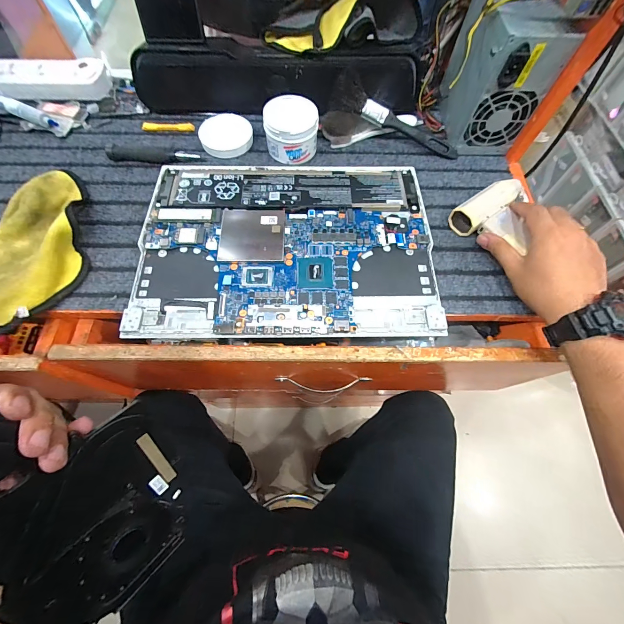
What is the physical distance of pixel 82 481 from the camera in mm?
226

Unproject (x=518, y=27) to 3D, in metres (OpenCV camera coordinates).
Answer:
(0.233, -0.320, 0.344)

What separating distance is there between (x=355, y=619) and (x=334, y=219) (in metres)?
0.41

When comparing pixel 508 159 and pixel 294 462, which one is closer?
pixel 508 159

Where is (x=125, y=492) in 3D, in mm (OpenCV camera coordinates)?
(-153, 148, 250)

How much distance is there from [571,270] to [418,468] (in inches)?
14.10

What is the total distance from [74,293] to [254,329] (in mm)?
225

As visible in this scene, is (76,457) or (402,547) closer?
(76,457)

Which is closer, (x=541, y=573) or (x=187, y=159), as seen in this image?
(x=187, y=159)

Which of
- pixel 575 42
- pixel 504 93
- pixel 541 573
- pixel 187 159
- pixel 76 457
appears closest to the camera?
pixel 76 457

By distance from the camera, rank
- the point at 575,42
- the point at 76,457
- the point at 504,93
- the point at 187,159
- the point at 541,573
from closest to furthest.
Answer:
1. the point at 76,457
2. the point at 575,42
3. the point at 504,93
4. the point at 187,159
5. the point at 541,573

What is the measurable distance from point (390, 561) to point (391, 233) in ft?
1.42

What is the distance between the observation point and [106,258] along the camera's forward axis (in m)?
0.39

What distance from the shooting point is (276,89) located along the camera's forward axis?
1.495 ft

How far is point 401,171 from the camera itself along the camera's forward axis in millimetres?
429

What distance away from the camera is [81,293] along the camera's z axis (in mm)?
364

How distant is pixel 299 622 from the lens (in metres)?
0.27

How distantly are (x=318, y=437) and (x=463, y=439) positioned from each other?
0.49 metres

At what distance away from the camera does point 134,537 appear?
10.33 inches

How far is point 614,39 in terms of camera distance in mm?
332

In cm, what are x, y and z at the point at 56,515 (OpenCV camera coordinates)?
(-18.2, 14.4, 21.6)

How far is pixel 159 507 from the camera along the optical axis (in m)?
0.28

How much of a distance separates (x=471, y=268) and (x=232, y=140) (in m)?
0.39
